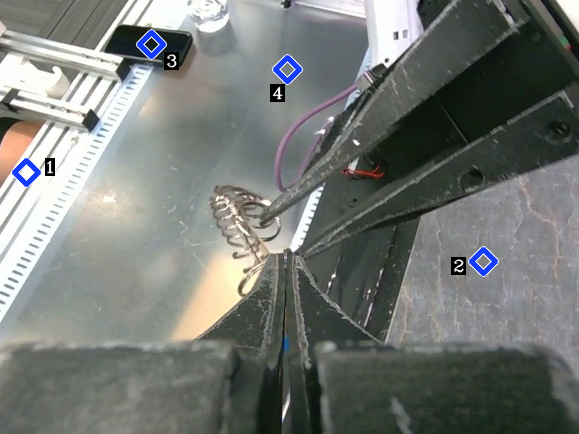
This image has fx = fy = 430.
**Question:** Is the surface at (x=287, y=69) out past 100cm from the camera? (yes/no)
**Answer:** no

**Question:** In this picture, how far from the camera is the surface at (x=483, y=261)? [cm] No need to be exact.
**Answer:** 56

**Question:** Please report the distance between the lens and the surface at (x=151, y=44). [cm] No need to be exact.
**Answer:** 73

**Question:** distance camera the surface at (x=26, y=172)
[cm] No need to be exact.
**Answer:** 67

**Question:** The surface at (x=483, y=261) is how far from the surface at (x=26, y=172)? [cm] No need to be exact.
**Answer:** 70

